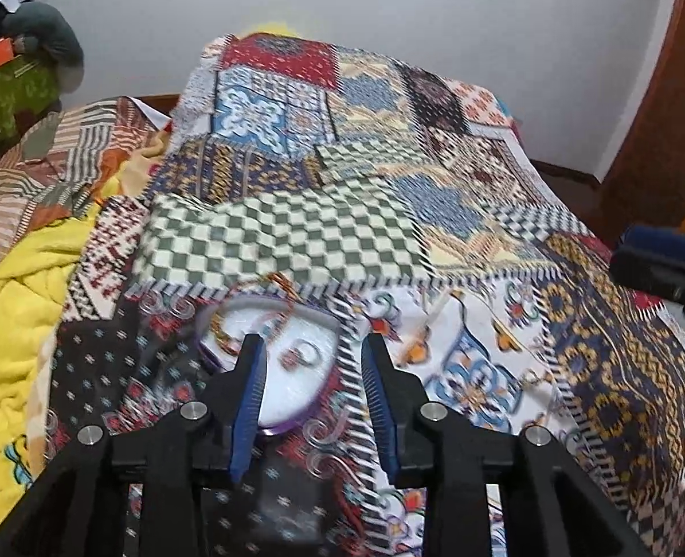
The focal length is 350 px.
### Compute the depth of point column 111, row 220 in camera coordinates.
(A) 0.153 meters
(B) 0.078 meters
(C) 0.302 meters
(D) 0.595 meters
(C)

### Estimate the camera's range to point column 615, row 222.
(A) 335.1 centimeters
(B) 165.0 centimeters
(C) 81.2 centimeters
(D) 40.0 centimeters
(B)

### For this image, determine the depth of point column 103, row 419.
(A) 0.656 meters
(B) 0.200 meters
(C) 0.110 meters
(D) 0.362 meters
(B)

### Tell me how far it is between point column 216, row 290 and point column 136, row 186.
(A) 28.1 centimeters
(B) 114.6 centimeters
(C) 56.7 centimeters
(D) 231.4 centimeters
(A)

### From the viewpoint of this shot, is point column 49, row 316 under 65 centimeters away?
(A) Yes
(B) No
(A)

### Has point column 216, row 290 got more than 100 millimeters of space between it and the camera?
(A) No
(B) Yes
(B)

